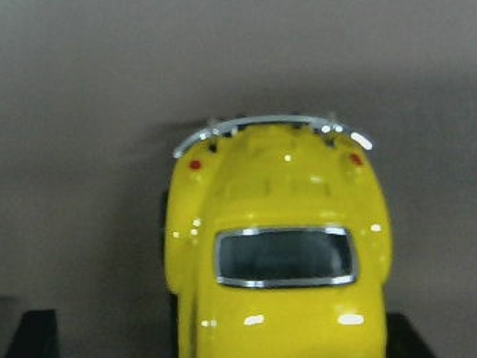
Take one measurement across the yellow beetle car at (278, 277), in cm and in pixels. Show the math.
Actual size ≈ 4.3 cm
Edges: (167, 277), (386, 277)
Apparent size = 386 − 167 = 219 px
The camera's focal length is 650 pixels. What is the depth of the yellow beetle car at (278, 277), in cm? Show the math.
Depth = focal length × actual size ÷ apparent size = 650 × 4.3 ÷ 219 = 12.8 cm
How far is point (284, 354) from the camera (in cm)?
11.8
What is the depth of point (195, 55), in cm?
15.0
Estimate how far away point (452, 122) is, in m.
0.148
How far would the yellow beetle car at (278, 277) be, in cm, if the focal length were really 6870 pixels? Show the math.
Depth = focal length × actual size ÷ apparent size = 6870 × 4.3 ÷ 219 = 134.9 cm
